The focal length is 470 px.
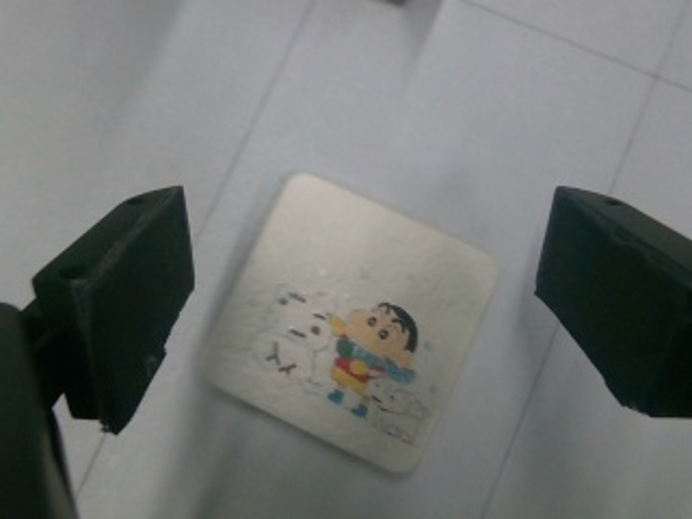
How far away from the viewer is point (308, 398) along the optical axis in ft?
0.375

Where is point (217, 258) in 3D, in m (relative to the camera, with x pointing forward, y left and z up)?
(0.120, 0.033, 0.000)

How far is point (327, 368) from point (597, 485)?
0.236 feet

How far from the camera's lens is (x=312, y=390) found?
114mm

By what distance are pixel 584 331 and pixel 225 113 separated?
0.326ft

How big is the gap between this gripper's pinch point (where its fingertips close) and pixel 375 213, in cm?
1.3

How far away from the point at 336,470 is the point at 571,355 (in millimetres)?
65

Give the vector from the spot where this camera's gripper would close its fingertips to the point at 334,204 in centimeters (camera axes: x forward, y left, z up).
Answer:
(1.0, 0.5, 0.9)

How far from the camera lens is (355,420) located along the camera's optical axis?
115 millimetres

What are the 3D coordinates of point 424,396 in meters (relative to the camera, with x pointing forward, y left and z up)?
(0.116, -0.019, -0.034)

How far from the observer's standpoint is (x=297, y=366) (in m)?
0.114

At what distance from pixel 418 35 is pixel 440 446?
107 millimetres

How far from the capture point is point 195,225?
0.398 feet

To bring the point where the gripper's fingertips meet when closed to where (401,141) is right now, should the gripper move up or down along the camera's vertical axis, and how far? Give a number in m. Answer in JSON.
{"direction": "up", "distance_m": 0.026}

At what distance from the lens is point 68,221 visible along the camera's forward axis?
0.121 meters

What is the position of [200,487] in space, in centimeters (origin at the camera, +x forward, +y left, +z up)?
(11.5, 3.6, -5.6)

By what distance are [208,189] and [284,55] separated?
4.2cm

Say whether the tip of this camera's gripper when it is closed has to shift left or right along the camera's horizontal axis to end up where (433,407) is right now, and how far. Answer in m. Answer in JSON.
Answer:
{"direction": "right", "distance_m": 0.019}

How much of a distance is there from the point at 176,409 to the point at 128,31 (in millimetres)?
102

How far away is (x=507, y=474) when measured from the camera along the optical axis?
115 millimetres

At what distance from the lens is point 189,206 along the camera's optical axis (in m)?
0.122

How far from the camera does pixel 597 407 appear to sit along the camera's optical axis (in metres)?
0.117
